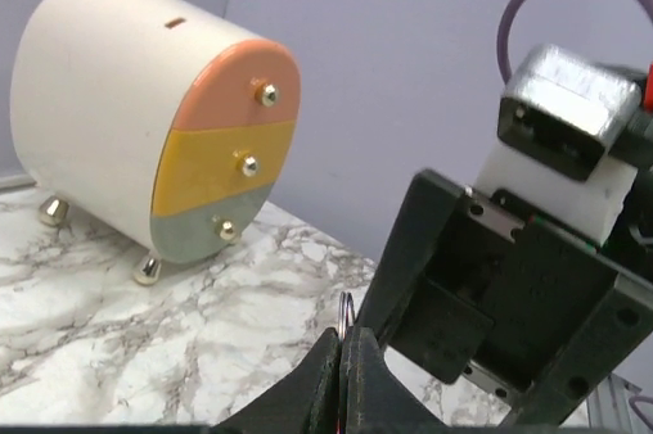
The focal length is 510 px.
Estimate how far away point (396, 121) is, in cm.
74.2
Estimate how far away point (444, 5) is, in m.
0.672
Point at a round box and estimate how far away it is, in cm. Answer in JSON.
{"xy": [153, 109], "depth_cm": 40.1}
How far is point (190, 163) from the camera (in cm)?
43.7
